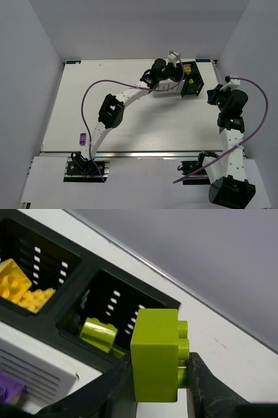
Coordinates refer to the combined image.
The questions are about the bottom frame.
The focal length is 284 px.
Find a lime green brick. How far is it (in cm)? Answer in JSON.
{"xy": [155, 356], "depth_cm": 11.7}
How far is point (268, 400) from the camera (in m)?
0.441
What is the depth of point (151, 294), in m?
0.274
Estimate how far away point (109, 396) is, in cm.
8.7
